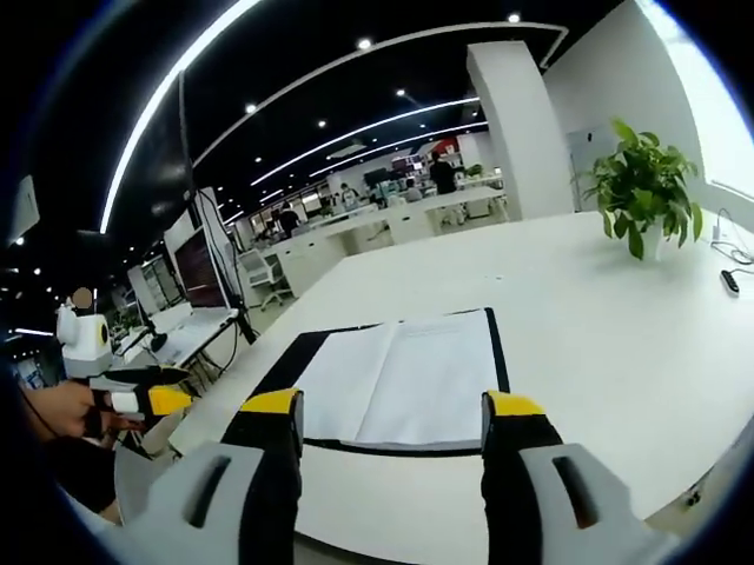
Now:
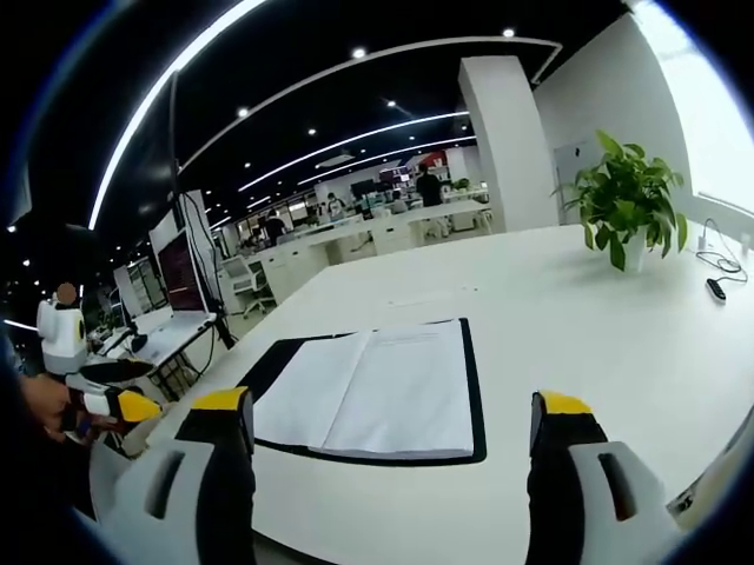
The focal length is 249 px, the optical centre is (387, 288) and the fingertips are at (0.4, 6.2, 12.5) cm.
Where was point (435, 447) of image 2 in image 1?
[466, 438]
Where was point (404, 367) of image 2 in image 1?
[433, 358]
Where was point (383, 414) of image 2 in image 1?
[414, 406]
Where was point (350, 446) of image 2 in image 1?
[382, 439]
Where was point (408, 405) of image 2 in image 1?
[438, 396]
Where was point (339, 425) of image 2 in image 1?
[371, 418]
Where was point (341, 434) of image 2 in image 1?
[372, 427]
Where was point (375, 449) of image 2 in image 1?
[406, 440]
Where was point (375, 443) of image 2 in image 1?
[406, 435]
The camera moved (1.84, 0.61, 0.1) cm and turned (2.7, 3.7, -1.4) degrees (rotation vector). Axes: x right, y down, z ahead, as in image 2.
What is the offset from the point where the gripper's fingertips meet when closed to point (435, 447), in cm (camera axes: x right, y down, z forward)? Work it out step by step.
In image 1: (466, 438)
Lens distortion: too large to triangulate
Estimated depth ≈ 23.3 cm
Right of the camera ≈ 5.3 cm
Down from the camera ≈ 17.7 cm
Offset = (right, down, depth) − fingertips = (5.3, 17.7, 23.3) − (0.4, 6.2, 12.5) = (4.9, 11.5, 10.8) cm
Is that point where the fingertips would close? no
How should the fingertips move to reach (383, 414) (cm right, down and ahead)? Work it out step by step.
In image 1: (414, 406)
Lens distortion: too large to triangulate
Estimated depth ≈ 30.2 cm
Right of the camera ≈ -0.5 cm
Down from the camera ≈ 16.8 cm
Offset = (right, down, depth) − fingertips = (-0.5, 16.8, 30.2) − (0.4, 6.2, 12.5) = (-0.9, 10.6, 17.7) cm
Is that point where the fingertips would close? no
